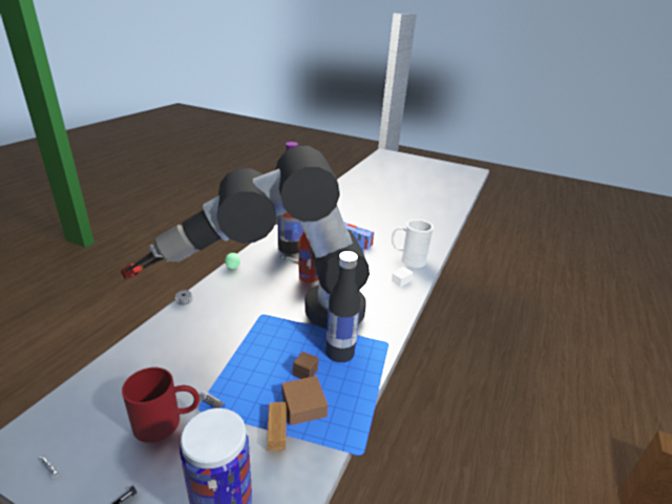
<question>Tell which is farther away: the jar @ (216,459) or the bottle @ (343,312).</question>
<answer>bottle</answer>
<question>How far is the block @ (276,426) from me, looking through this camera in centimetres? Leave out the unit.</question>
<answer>71.0</answer>
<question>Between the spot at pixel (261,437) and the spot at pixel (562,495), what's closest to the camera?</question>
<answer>spot at pixel (261,437)</answer>
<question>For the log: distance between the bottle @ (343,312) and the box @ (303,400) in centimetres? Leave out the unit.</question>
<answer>16.9</answer>
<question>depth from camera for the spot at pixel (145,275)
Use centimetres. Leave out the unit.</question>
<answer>265.8</answer>
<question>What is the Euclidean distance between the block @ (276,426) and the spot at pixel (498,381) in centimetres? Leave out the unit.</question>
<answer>166.5</answer>
